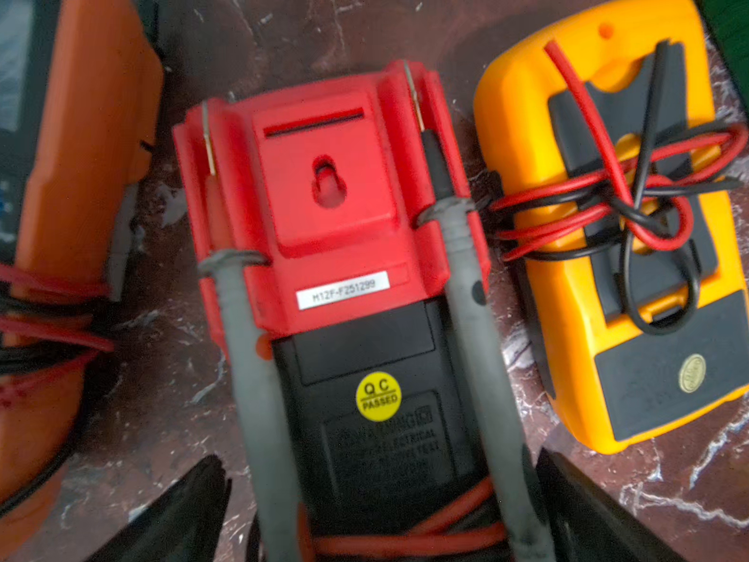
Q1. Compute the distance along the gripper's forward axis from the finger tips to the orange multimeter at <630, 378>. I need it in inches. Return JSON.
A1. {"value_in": 0.9}

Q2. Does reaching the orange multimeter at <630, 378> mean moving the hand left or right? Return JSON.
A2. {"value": "right"}

